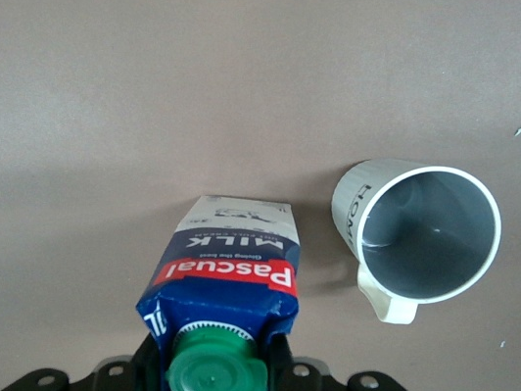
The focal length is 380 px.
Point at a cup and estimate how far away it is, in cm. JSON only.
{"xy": [419, 232], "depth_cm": 29.8}
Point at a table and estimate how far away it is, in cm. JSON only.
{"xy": [120, 90], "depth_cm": 30.1}
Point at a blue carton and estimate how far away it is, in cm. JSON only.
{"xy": [224, 285], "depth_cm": 14.5}
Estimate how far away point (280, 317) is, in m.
0.139
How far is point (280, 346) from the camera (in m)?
0.135
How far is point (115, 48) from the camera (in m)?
0.295
